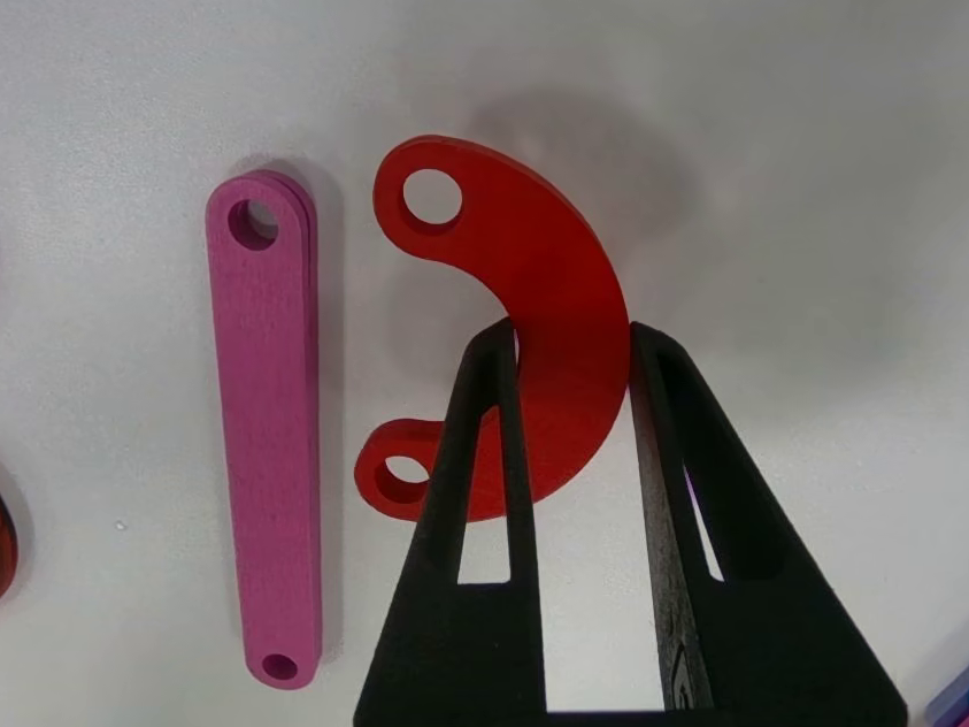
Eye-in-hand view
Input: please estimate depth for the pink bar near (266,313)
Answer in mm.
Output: About 140 millimetres from the camera.
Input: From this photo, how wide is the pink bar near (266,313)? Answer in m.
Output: 0.020 metres wide.
